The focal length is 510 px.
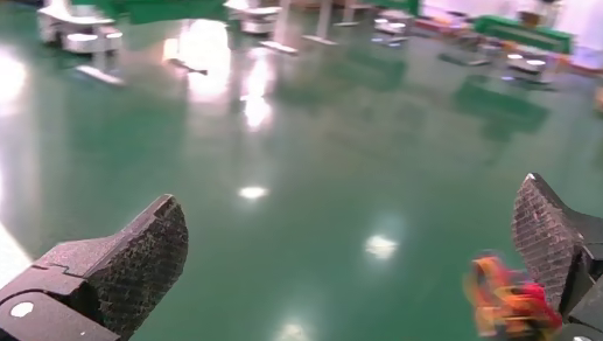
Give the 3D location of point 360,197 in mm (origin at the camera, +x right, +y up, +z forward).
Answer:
(307, -139, 2608)

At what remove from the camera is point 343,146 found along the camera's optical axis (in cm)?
312.9

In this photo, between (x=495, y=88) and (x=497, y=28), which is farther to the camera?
(x=497, y=28)

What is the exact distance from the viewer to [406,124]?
11.747 ft

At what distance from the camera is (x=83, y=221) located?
211.2 centimetres

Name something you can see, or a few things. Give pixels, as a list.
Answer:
- wires (505, 310)

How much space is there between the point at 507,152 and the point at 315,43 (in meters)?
2.526

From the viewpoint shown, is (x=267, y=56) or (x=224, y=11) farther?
(x=267, y=56)

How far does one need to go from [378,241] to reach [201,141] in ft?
3.963

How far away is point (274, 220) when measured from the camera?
234.2 centimetres

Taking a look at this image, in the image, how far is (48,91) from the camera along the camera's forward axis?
3212 millimetres

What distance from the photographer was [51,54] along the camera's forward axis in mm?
3839

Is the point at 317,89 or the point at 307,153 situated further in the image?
the point at 317,89

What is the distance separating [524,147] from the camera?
3.491 metres

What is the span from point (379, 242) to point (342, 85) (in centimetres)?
208.3

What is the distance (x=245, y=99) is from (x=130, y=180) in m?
1.350

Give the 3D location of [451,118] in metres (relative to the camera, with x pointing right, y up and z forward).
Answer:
(1.136, 0.393, 3.798)

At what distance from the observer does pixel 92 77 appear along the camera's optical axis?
139.82 inches
